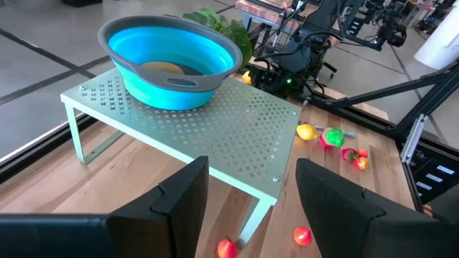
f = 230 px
Robot, how far up or down in your own frame do you need to shift to line up with the blue bowl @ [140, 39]? Use cm.
Up: 6.7 cm.
So is the blue bowl left of the fingers, or right of them?
Left.
Still short of the blue bowl after the jaws advance 10 cm straight ahead?
Yep.
